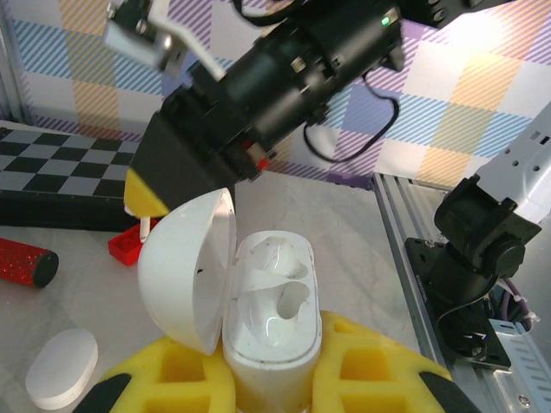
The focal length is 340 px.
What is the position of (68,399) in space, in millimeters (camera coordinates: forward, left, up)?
(256, 159, -148)

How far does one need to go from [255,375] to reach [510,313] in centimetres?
48.7

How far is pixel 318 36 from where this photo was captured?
0.622ft

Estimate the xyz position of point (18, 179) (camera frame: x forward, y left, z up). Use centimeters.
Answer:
(41.8, 32.2, 3.4)

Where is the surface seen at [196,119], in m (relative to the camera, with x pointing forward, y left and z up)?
(0.196, 0.046, 0.050)

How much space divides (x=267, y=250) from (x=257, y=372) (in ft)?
0.12

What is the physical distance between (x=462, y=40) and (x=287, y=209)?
0.41 meters

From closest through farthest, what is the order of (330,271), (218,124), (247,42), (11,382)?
(218,124) < (11,382) < (330,271) < (247,42)

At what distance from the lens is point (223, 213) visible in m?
0.08

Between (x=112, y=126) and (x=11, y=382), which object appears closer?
(x=11, y=382)

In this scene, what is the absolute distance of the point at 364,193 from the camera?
625 mm

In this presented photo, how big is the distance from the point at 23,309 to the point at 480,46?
734 mm

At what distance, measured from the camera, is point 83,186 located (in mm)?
428

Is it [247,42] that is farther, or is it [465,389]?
[247,42]

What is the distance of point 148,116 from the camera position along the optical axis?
26.66 inches

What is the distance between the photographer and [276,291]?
0.249ft

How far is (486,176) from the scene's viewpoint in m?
0.35

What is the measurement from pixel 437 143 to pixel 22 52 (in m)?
0.80

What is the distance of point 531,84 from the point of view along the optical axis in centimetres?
59.6

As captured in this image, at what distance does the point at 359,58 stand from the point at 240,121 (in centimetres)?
8.1

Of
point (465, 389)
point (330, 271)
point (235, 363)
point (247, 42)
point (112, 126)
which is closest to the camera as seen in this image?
point (235, 363)

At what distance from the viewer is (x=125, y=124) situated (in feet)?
2.26

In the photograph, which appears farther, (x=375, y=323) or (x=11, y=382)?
(x=375, y=323)
